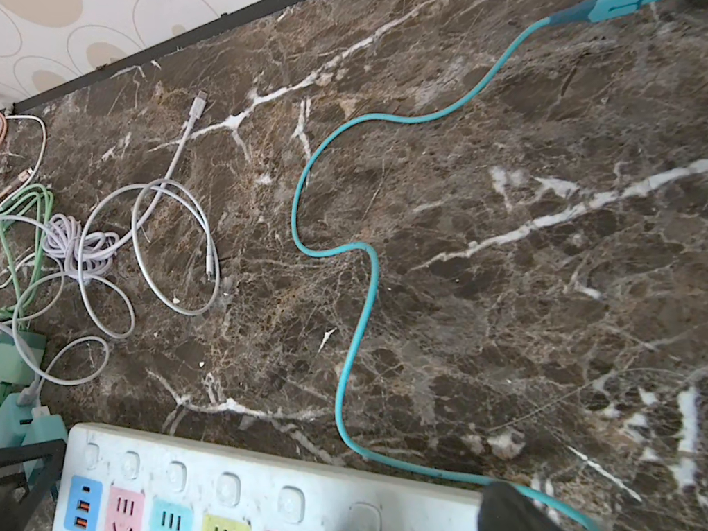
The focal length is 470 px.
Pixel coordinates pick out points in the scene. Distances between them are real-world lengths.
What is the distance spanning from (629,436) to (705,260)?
82mm

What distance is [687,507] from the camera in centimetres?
23.4

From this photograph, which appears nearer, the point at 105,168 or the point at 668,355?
the point at 668,355

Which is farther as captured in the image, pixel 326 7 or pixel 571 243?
pixel 326 7

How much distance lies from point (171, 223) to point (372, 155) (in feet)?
0.59

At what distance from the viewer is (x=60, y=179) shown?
0.46m

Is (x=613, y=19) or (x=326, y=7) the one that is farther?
(x=326, y=7)

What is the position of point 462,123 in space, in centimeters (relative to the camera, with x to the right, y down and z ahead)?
(6.3, -8.3, 30.9)

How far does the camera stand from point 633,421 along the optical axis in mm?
247

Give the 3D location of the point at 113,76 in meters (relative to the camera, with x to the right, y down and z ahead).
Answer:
(-0.266, -0.197, 0.465)

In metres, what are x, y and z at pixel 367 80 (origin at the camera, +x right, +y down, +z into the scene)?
(0.007, -0.125, 0.343)

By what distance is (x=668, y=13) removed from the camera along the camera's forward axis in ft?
0.93

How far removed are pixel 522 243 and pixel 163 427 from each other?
0.27m

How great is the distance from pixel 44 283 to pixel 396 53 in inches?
15.43

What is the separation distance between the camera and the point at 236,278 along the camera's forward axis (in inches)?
13.43

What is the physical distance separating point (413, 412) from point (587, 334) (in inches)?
3.66

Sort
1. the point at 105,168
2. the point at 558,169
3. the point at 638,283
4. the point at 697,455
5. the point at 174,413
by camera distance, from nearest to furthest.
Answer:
the point at 697,455 → the point at 638,283 → the point at 558,169 → the point at 174,413 → the point at 105,168

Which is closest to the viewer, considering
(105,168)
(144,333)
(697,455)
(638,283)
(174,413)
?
(697,455)

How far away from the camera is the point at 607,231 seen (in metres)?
0.27

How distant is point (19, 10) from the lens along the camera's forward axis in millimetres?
431

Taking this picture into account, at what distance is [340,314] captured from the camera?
0.31 m

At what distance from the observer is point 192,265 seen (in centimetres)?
36.1

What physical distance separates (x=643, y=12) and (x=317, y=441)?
0.952 ft
